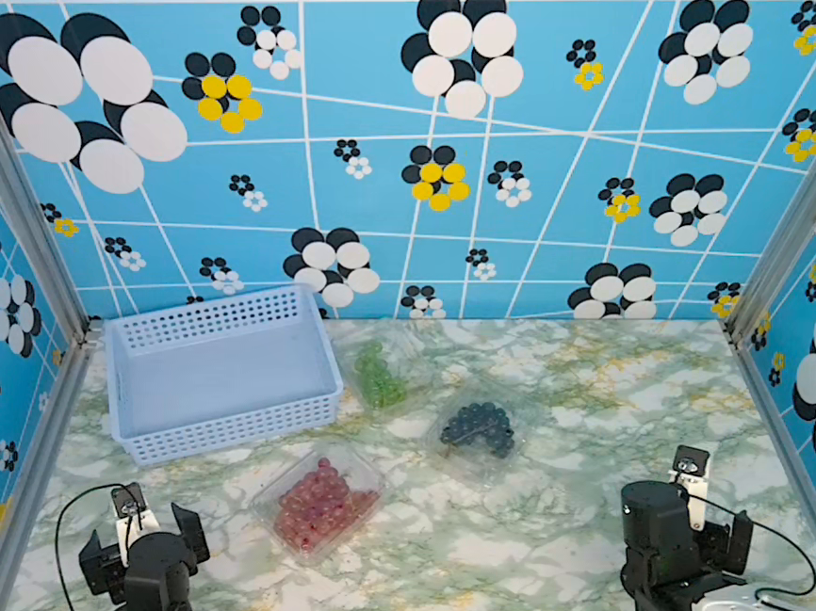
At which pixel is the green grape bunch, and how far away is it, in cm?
(377, 380), 112.4 cm
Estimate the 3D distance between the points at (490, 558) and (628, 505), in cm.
28.3
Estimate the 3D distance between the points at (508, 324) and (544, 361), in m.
0.106
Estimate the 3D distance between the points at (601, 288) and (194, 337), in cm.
71.3
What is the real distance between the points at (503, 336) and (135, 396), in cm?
62.7
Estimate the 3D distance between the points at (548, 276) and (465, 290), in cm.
14.4
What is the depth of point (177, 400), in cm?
109.9
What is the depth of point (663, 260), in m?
1.165
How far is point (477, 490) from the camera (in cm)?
100.9
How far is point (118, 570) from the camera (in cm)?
78.8
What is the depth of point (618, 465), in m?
1.051
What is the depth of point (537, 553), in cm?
95.8
